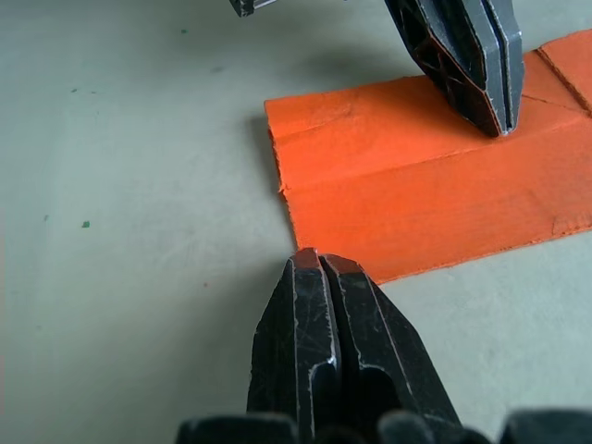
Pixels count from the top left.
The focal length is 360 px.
> I need to know which of the point at (283, 118) and the point at (299, 263) is farther from the camera. Reply in plain English.
When the point at (283, 118) and the point at (299, 263) are compared by camera distance, the farther is the point at (283, 118).
> distance from camera to the point at (493, 92)? Answer in cm. Reply in plain English.
Relative to the camera, the point at (493, 92) sits at a depth of 11.2 cm.
> Camera-to-point at (337, 215) range? Answer in cm. Reply in plain English.
In this image, the depth of the point at (337, 215) is roughly 11.3 cm.
> How far does the camera sit from the point at (72, 136)? Answer in cm. Reply in plain English.
From the look of it, the point at (72, 136) is 14.1 cm from the camera.
> Compute the depth of the point at (290, 356) in camera coordinates. Answer in cm. Reply in plain English.
The z-distance from the camera to the point at (290, 356) is 6.0 cm.
> depth from camera for the point at (572, 125)
Answer in cm. Reply in plain English.
The distance from the camera to the point at (572, 125) is 12.4 cm.
> how far is the point at (72, 136) from the point at (283, 118) in real life
Answer in cm. Reply in plain English.
The distance from the point at (283, 118) to the point at (72, 136) is 8.4 cm.
